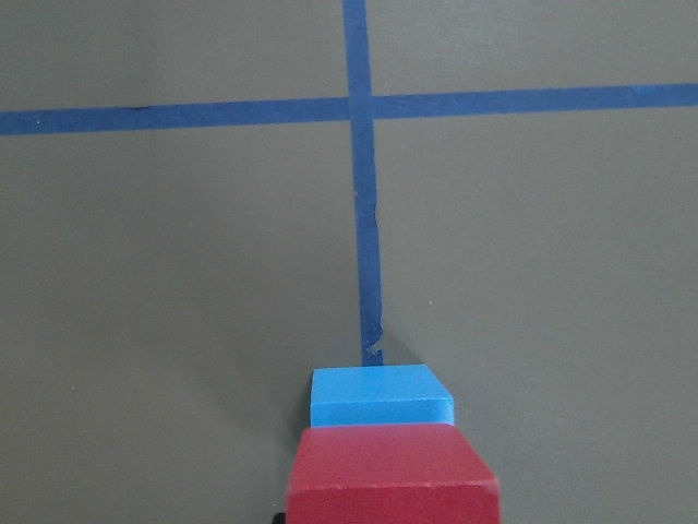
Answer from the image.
What depth does the camera see the spot at [513, 246] at (inches)?
about 8.8 inches
What's the spatial distance between the spot at [513, 246] and the spot at [468, 164] (inches)?
about 1.6 inches
distance from camera to the spot at [87, 464] (inches)?
about 8.7 inches
Estimate the distance that separates the spot at [8, 338] and the spot at [587, 445]. In inches, please.
about 10.2 inches
the depth at the spot at [8, 338] (inches)?
about 8.5 inches
Along the viewing direction, how far away is the spot at [468, 164] (inches)?
about 8.7 inches
Need depth of the spot at [587, 445] from the camera. In inches, please.
about 9.0 inches
Tell me the distance from the viewpoint to the spot at [478, 309]. In inches, please.
about 8.9 inches
